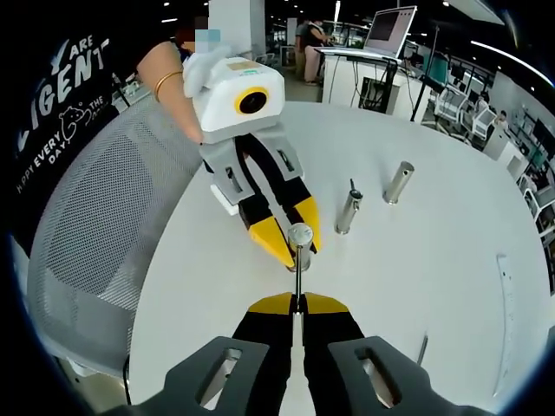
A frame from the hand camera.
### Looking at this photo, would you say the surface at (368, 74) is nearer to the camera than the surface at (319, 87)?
Yes

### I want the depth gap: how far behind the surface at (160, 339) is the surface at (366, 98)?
Approximately 199.4 cm

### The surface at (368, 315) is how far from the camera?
Approximately 15.3 cm

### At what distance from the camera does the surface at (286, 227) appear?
Approximately 21.7 cm

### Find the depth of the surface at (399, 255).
Approximately 19.0 cm

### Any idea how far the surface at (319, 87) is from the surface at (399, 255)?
Approximately 350.6 cm

